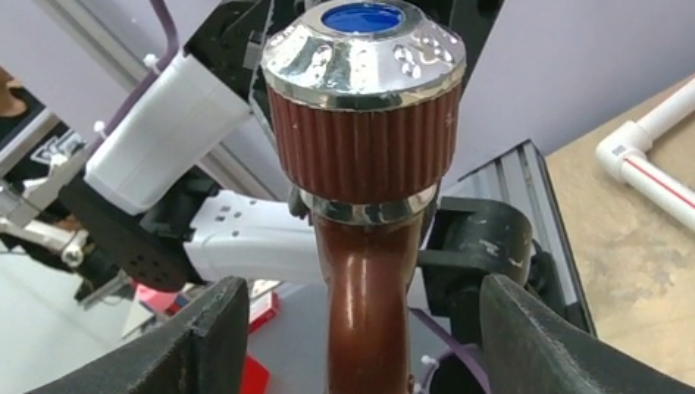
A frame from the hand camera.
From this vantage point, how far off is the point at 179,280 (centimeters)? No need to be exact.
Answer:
51cm from the camera.
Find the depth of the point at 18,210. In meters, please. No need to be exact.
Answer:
Its depth is about 1.08m.
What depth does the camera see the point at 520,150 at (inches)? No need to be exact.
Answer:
It's 29in away.
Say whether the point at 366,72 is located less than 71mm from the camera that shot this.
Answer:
No.
